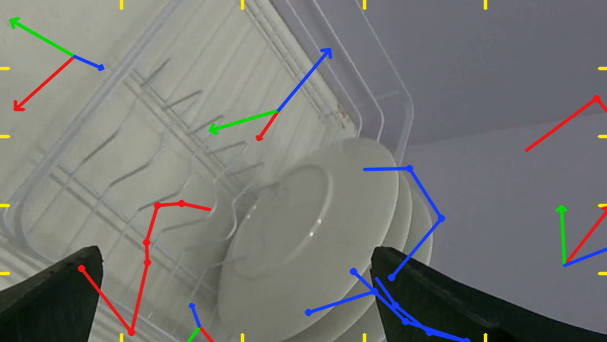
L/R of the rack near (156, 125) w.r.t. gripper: left
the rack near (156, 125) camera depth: 418 mm
